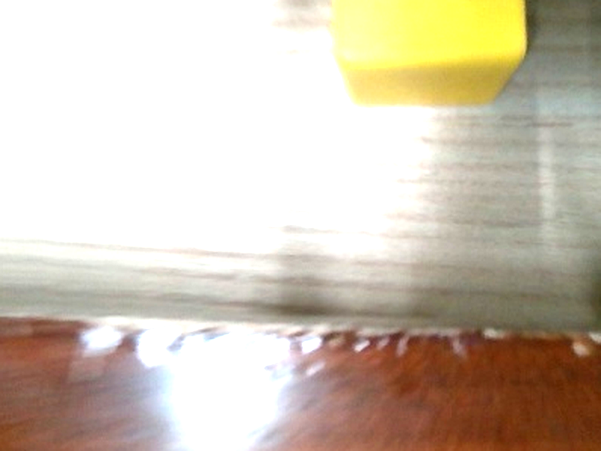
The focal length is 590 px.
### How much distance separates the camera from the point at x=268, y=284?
The range from the camera to the point at x=268, y=284 is 201 millimeters.

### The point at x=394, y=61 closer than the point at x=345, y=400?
No

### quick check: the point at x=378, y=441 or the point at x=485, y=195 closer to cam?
Between the point at x=378, y=441 and the point at x=485, y=195, the one closer to the camera is the point at x=378, y=441.

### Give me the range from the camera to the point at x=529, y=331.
The z-distance from the camera to the point at x=529, y=331 is 106 millimeters.

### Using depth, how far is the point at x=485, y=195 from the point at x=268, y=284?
distance from the point at x=485, y=195 to the point at x=268, y=284 is roughly 78 millimeters

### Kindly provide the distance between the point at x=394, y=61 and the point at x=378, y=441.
A string stretched from the point at x=394, y=61 to the point at x=378, y=441 would measure 91 millimeters.

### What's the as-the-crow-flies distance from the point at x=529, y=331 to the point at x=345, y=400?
In the real scene, the point at x=529, y=331 and the point at x=345, y=400 are separated by 36 millimeters, point to point.

